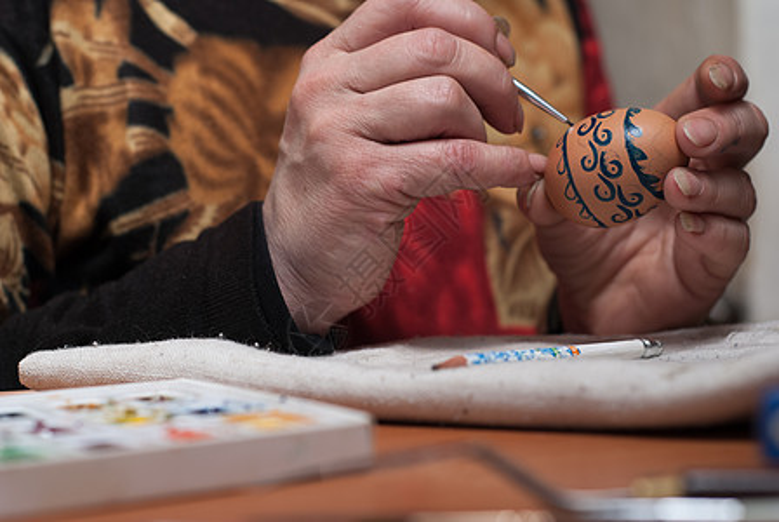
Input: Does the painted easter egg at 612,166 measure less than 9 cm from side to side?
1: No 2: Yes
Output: 2: Yes
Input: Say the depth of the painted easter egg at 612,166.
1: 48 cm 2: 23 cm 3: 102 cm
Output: 1: 48 cm
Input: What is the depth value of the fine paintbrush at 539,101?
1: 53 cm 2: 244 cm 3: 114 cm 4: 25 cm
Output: 1: 53 cm
